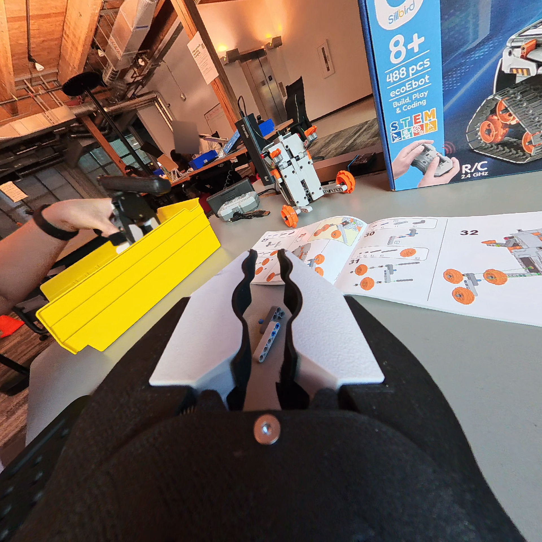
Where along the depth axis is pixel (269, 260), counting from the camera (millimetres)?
~331 millimetres
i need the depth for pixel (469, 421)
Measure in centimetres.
~11.9 centimetres
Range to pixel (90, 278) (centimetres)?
~31.4 centimetres
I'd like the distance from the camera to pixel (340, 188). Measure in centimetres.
~36.1 centimetres
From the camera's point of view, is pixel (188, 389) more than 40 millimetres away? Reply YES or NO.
YES
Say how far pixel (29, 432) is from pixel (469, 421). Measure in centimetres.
~43.8 centimetres
